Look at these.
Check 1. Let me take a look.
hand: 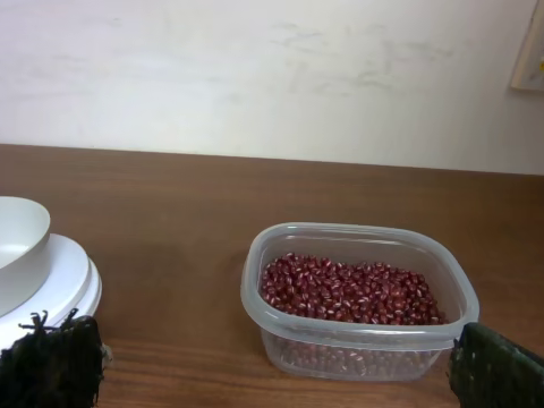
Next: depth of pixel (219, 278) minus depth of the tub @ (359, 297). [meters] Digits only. 0.086
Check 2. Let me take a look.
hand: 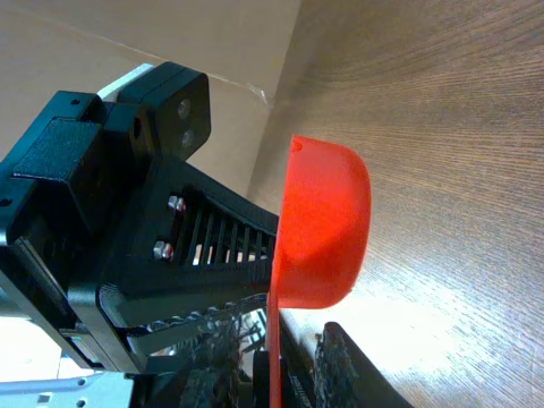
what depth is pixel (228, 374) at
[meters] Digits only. 0.078
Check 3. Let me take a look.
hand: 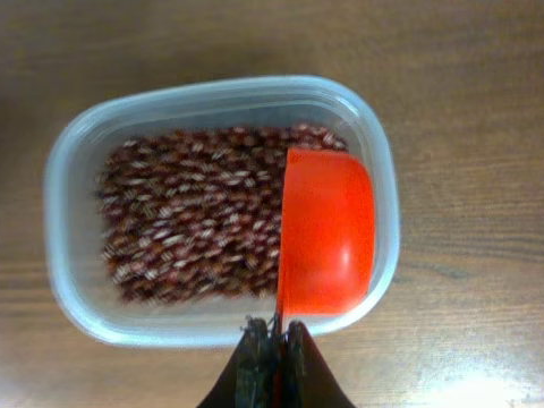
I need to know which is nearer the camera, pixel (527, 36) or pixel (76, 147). pixel (76, 147)
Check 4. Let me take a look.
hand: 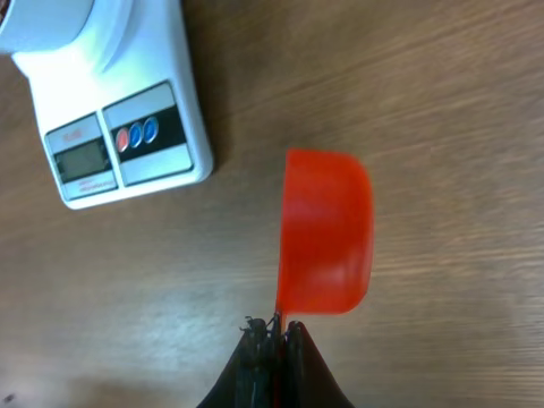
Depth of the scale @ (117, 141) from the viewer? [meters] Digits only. 0.255
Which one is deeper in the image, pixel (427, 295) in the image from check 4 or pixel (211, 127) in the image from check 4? pixel (211, 127) in the image from check 4
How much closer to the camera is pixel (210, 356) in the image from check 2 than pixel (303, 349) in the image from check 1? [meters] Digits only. 0.174
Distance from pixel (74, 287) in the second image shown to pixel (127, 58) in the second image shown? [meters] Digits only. 0.726
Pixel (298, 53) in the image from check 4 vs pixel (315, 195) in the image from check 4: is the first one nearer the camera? Nope.
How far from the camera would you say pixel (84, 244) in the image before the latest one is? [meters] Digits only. 0.185
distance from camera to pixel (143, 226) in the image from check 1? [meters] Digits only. 0.438
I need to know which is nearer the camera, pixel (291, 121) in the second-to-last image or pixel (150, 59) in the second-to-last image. pixel (291, 121) in the second-to-last image
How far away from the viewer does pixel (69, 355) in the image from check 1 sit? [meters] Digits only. 0.083
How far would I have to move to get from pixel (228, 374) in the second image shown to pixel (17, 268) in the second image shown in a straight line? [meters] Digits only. 0.067
